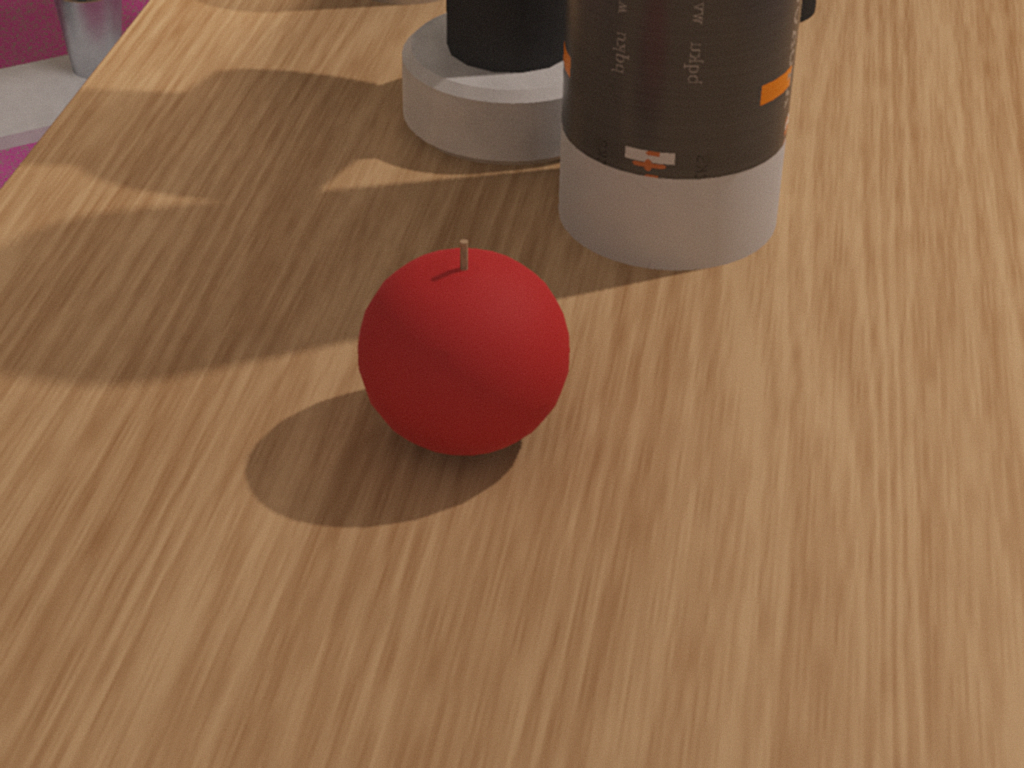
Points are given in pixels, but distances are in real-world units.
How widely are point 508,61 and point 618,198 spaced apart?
10.1cm

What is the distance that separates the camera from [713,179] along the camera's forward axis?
2.279ft

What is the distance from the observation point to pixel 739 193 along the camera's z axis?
0.704 meters

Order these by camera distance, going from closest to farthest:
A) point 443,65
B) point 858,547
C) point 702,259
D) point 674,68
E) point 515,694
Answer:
1. point 515,694
2. point 858,547
3. point 674,68
4. point 702,259
5. point 443,65

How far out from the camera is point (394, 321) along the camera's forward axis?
0.587 m

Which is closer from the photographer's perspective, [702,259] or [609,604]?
[609,604]

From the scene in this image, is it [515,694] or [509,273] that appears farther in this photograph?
[509,273]

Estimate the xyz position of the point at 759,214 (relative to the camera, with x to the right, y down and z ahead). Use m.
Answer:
(0.096, -0.066, 0.718)

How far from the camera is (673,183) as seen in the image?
694 millimetres

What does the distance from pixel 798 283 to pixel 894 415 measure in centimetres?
8.7

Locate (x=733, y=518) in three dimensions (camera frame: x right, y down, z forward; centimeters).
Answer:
(7.1, 4.3, 59.6)

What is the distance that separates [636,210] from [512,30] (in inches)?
4.30

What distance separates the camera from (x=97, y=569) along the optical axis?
0.571m

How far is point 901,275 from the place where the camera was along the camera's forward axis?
2.348ft

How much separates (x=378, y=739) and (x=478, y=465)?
126mm

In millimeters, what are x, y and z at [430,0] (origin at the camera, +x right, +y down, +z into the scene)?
(-40, -188, 912)

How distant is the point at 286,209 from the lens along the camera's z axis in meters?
0.749

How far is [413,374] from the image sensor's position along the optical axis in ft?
1.911

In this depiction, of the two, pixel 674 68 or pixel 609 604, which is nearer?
pixel 609 604

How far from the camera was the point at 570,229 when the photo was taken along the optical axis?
73.5 cm

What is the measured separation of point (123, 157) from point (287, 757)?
13.83 inches

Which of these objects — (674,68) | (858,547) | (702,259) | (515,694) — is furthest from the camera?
(702,259)

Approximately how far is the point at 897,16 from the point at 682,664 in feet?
1.546
